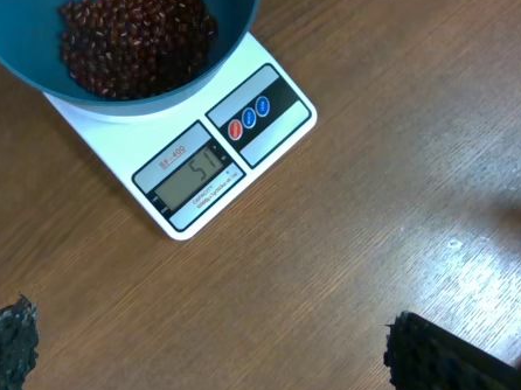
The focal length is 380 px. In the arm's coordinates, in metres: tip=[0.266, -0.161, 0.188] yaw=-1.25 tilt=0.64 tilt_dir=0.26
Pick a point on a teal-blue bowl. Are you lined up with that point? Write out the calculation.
Teal-blue bowl: at (12, 9)
Spot straight below the gripper: (205, 286)
Gap right in the image ≈ -0.127 m
Gap up in the image ≈ 0.175 m
Image right, in the arm's axes = (cos(yaw), sin(yaw)) = (cos(-1.25), sin(-1.25)) = (0.315, -0.949)
Image up, in the arm's axes = (-sin(yaw), cos(yaw)) = (0.949, 0.315)
Move = gap right * image right + gap up * image up = -0.127 * (0.315, -0.949) + 0.175 * (0.949, 0.315) = (0.126, 0.176) m
New position = tip + move = (0.266, -0.161) + (0.126, 0.176) = (0.392, 0.015) m
Distance to move = sqrt(0.126^2 + 0.176^2) = 0.216 m
Lined up (within 0.02 m)? 0.216 >= 0.02, so no
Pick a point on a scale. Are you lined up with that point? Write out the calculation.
Scale: at (188, 154)
Spot straight below the gripper: (205, 286)
Gap right in the image ≈ -0.015 m
Gap up in the image ≈ 0.099 m
Image right, in the arm's axes = (cos(yaw), sin(yaw)) = (cos(-1.25), sin(-1.25)) = (0.315, -0.949)
Image up, in the arm's axes = (-sin(yaw), cos(yaw)) = (0.949, 0.315)
Move = gap right * image right + gap up * image up = -0.015 * (0.315, -0.949) + 0.099 * (0.949, 0.315) = (0.089, 0.045) m
New position = tip + move = (0.266, -0.161) + (0.089, 0.045) = (0.355, -0.116) m
Distance to move = sqrt(0.089^2 + 0.045^2) = 0.100 m
Lined up (within 0.02 m)? 0.100 >= 0.02, so no
